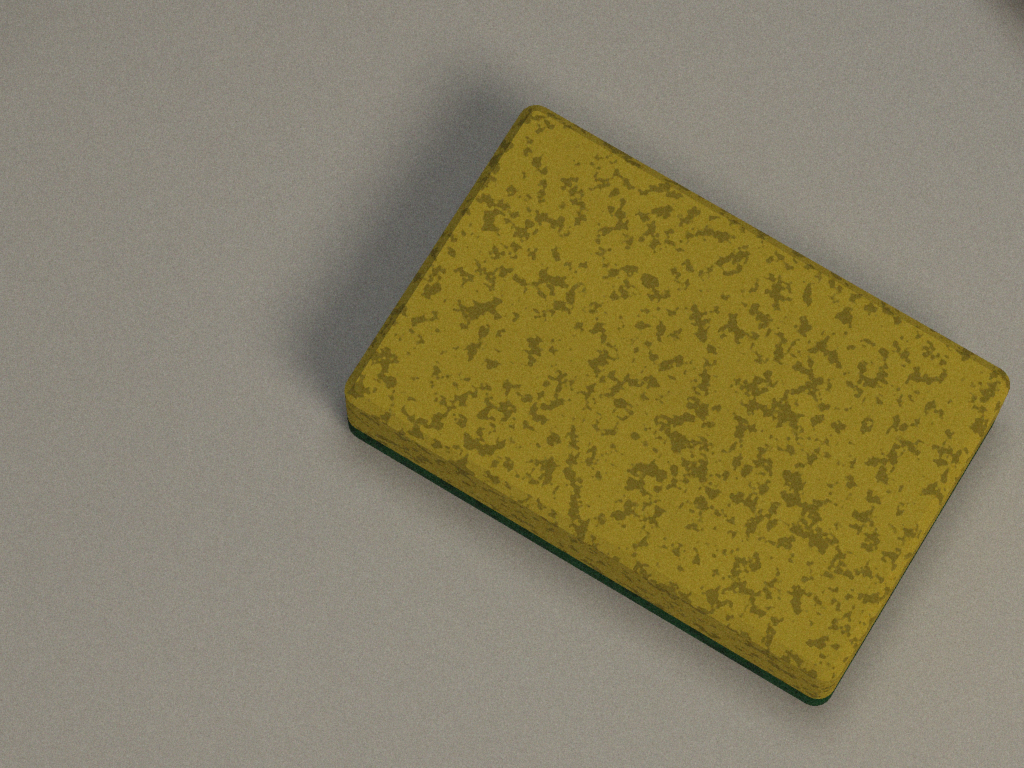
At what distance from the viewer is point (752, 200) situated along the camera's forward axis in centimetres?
81.2

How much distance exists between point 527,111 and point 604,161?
19mm

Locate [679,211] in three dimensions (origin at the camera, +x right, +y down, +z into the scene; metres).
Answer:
(0.034, -0.035, 0.782)

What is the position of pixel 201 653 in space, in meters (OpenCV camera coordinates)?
(-0.063, 0.055, 0.783)

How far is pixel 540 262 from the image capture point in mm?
779

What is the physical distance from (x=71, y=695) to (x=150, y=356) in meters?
0.07

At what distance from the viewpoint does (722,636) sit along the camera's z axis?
770 millimetres

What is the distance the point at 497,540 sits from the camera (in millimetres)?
790

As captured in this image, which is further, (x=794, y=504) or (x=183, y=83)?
(x=183, y=83)

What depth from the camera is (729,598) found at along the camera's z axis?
0.76 meters

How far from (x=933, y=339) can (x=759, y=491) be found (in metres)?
0.05

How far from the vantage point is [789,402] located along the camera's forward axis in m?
0.77

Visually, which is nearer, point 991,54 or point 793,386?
point 793,386

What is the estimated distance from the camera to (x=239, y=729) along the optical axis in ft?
2.55

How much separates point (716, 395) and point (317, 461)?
0.09m

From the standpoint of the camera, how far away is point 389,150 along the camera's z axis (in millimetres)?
814
